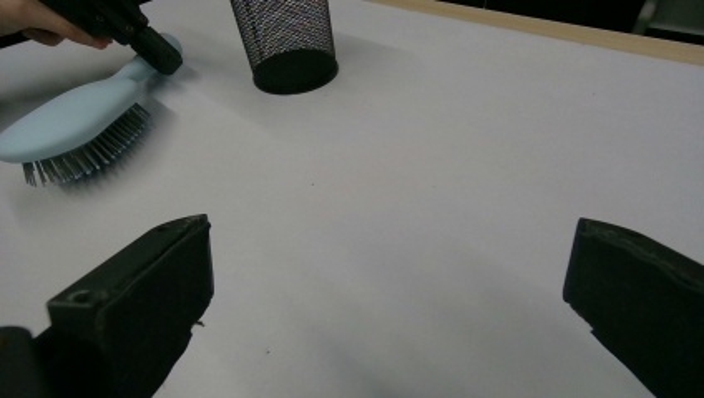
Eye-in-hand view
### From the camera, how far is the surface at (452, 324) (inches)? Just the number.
6.4

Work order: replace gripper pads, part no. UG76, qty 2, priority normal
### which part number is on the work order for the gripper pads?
The part number is UG76.

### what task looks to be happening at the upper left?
handling a hairbrush

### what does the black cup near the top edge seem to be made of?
It looks like metal.

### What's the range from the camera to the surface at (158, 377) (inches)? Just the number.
2.6

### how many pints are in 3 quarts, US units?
There are 6 pints in 3 quarts.

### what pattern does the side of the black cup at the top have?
wire mesh

